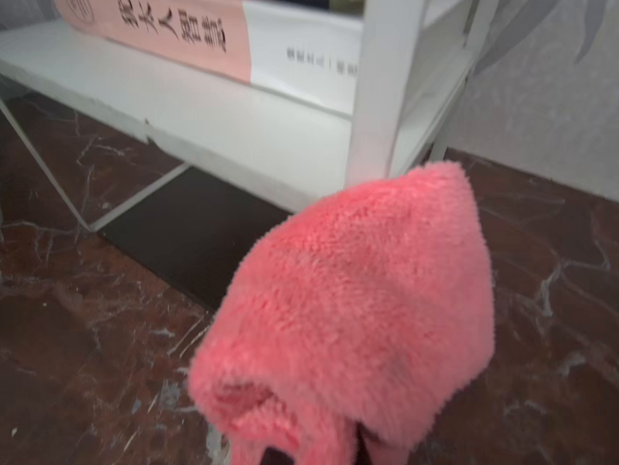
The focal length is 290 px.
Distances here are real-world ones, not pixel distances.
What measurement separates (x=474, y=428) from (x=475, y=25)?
26.9cm

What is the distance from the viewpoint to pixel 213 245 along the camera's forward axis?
0.312 meters

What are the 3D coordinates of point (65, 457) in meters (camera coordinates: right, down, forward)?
(-0.163, 0.140, 0.200)

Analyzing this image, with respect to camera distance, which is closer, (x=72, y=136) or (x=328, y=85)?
(x=328, y=85)

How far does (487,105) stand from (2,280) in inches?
24.33

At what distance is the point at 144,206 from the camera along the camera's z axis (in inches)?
13.63

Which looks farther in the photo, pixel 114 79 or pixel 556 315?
pixel 556 315

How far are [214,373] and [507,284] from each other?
320 millimetres

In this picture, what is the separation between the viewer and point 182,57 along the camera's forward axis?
171 mm

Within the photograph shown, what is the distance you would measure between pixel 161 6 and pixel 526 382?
13.78 inches

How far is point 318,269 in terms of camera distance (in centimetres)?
8.0

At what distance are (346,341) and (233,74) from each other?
0.472 feet

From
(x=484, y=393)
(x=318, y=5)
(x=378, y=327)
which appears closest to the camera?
(x=378, y=327)

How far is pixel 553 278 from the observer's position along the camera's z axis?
1.000ft

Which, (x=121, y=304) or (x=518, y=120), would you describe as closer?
(x=121, y=304)

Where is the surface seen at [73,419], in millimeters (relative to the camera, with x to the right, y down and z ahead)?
(-169, 125, 215)

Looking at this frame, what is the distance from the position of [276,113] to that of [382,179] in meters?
0.072

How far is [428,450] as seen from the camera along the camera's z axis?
20.5cm

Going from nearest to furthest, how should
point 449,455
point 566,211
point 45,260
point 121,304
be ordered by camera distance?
point 449,455, point 121,304, point 45,260, point 566,211

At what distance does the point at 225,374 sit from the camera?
0.233 ft

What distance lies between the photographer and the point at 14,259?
0.994 ft

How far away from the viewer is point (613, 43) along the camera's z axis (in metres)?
0.335

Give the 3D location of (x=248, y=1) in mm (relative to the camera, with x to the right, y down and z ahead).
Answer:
(-27, -97, 133)
